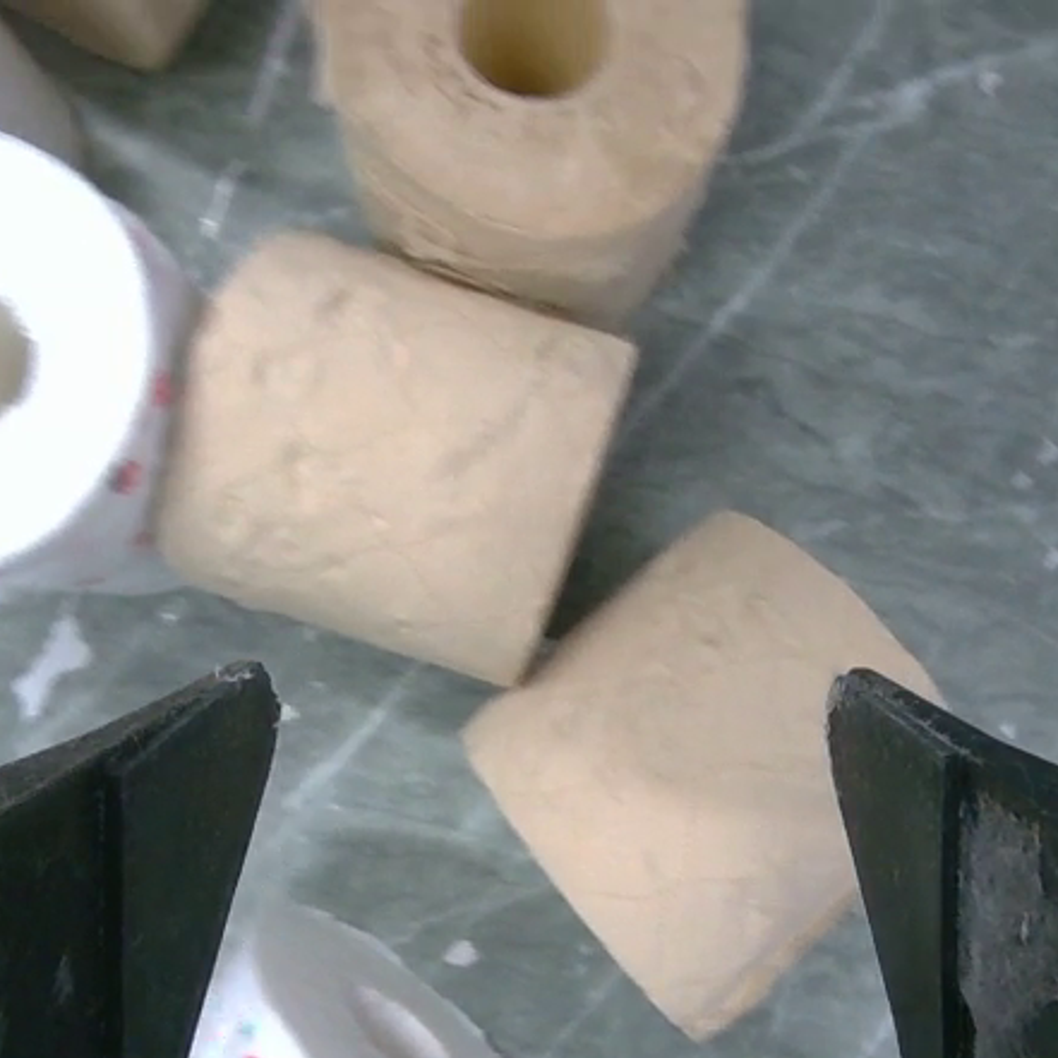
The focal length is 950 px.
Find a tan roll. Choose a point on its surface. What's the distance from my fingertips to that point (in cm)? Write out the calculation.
Where the fingertips would meet: pixel (567, 675), depth ≈ 14.9 cm
Tan roll: pixel (394, 433), depth ≈ 23.7 cm
Ahead = object depth − fingertip depth = 23.7 − 14.9 = 8.8 cm
Right of the fingertips ≈ -4.5 cm
Down from the fingertips ≈ -5.1 cm
Distance = √(ahead² + right² + down²) = √(8.8² + (-4.5)² + (-5.1)²) = 11.1 cm
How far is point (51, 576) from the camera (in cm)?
23.7
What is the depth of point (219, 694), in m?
0.125
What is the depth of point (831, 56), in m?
0.362
